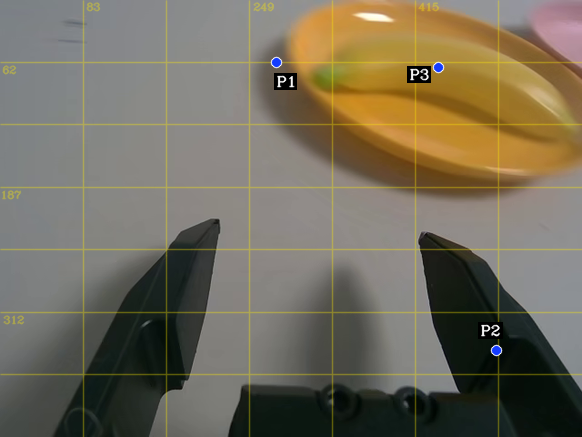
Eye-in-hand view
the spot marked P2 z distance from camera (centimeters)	7.9
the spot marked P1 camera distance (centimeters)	24.4
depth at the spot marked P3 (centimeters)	21.7
